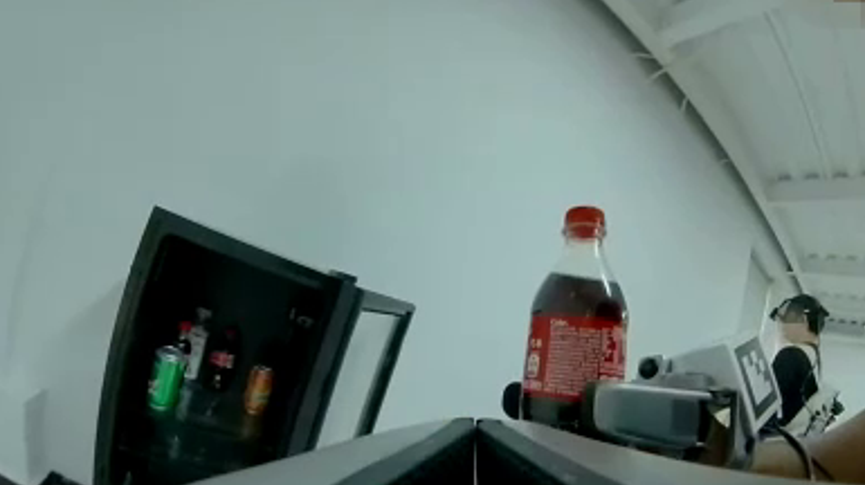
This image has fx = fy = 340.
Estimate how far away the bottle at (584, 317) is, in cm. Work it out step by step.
Physical size ≈ 5.4 cm
Edges: (532, 314), (628, 320)
Size in pixels = √((628 - 532)² + (320 - 314)²) = 96 px
Distance = focal length · physical size / size in pixels = 340 · 5.4 / 96 = 19.1 cm
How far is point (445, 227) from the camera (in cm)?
112.9
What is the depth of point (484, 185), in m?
1.192
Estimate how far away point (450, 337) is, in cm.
115.9
